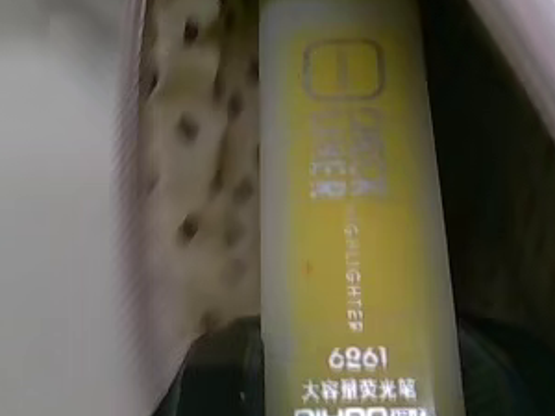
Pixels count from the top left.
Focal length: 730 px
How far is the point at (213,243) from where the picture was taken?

Around 103mm

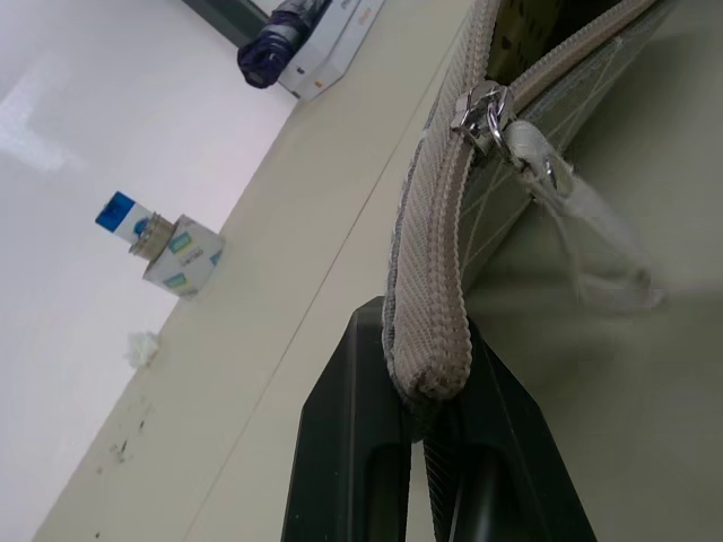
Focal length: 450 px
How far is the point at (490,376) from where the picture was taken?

Around 65mm

